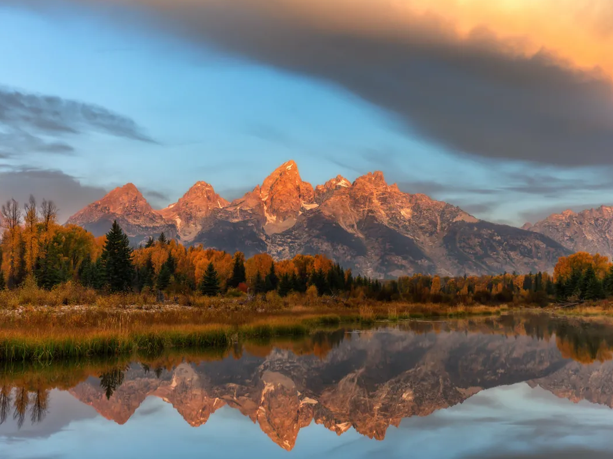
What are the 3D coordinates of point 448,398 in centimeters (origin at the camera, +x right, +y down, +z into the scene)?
(457, 547, 1608)

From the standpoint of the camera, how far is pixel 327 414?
13809 mm

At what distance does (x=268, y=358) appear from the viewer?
24.7m

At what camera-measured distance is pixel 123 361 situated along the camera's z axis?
21882 mm

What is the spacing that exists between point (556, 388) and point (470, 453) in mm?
9660

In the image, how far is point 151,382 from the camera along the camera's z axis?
17282mm

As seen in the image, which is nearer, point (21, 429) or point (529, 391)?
point (21, 429)

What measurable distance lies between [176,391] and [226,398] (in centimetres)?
181

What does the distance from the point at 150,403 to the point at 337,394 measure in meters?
5.91

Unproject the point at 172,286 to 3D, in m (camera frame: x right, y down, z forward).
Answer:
(-21.14, 8.99, 78.29)

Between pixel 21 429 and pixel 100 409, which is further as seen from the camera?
pixel 100 409

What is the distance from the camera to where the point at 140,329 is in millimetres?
26615

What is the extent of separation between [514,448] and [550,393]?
761 cm

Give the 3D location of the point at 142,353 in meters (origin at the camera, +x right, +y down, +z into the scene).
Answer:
(-8.08, 6.13, 24.54)

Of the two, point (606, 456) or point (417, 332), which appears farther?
point (417, 332)

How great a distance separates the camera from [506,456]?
9907mm

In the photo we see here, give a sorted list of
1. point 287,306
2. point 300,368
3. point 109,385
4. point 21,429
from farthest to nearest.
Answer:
point 287,306
point 300,368
point 109,385
point 21,429

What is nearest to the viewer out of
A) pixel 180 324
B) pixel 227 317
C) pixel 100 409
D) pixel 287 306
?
pixel 100 409

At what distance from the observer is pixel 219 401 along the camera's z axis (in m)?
15.1

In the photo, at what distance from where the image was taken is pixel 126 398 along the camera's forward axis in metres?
14.9

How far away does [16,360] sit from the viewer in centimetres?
2068

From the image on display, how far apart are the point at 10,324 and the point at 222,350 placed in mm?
10816

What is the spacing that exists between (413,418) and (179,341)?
57.4ft
